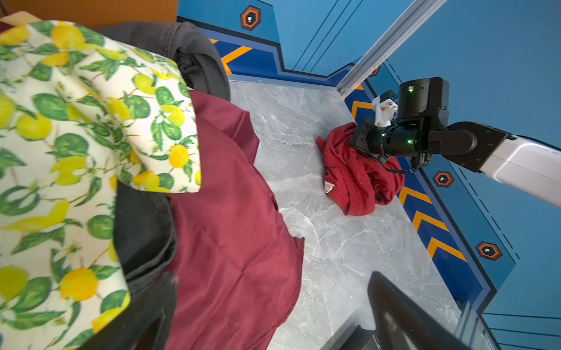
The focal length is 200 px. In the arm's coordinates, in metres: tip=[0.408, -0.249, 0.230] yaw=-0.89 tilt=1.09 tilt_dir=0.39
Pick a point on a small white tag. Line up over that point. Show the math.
Small white tag: pixel (328, 186)
Going straight down, the gripper lands at: (195, 293)
Gap right in the image ~ 0.256 m
Gap up in the image ~ 0.200 m
Image right, in the arm's axes = (cos(yaw), sin(yaw)) = (cos(-0.89), sin(-0.89)) = (0.629, -0.777)
Image up, in the arm's axes = (-sin(yaw), cos(yaw)) = (0.777, 0.629)
Move = gap right * image right + gap up * image up = 0.256 * (0.629, -0.777) + 0.200 * (0.777, 0.629) = (0.316, -0.073) m
Goal = tip + move = (0.408, -0.249) + (0.316, -0.073) = (0.724, -0.322) m
Distance to move = sqrt(0.316**2 + (-0.073)**2) = 0.324 m
Lined up before the move (within 0.02 m)? 0.324 >= 0.02, so no
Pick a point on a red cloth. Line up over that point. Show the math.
Red cloth: pixel (367, 186)
Going straight down, the gripper lands at: (195, 293)
Gap right in the image ~ 0.331 m
Gap up in the image ~ 0.198 m
Image right, in the arm's axes = (cos(yaw), sin(yaw)) = (cos(-0.89), sin(-0.89)) = (0.629, -0.777)
Image up, in the arm's axes = (-sin(yaw), cos(yaw)) = (0.777, 0.629)
Move = gap right * image right + gap up * image up = 0.331 * (0.629, -0.777) + 0.198 * (0.777, 0.629) = (0.362, -0.133) m
Goal = tip + move = (0.408, -0.249) + (0.362, -0.133) = (0.770, -0.382) m
Distance to move = sqrt(0.362**2 + (-0.133)**2) = 0.386 m
Lined up before the move (within 0.02 m)? 0.386 >= 0.02, so no
